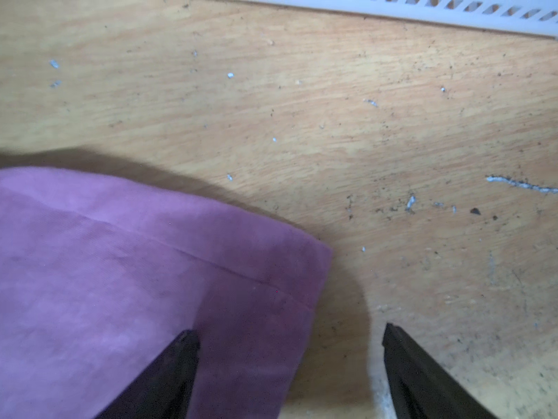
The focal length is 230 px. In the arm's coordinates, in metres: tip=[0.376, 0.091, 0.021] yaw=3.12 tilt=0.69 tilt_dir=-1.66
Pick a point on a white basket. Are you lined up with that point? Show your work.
White basket: pixel (517, 15)
Spot straight below the gripper: (283, 335)
Offset right in the picture ≈ 0.124 m
Offset up in the picture ≈ 0.152 m
Picture right, in the arm's axes = (cos(yaw), sin(yaw)) = (cos(3.12), sin(3.12)) = (-1.000, 0.022)
Picture up, in the arm's axes = (-sin(yaw), cos(yaw)) = (-0.022, -1.000)
Move = offset right × picture right + offset up × picture up = 0.124 × (-1.000, 0.022) + 0.152 × (-0.022, -1.000) = (-0.127, -0.149) m
Target = tip + move = (0.376, 0.091) + (-0.127, -0.149) = (0.249, -0.058) m
Distance to move = √((-0.127)² + (-0.149)²) = 0.196 m
Lined up (within 0.02 m)? 0.196 ≥ 0.02, so no
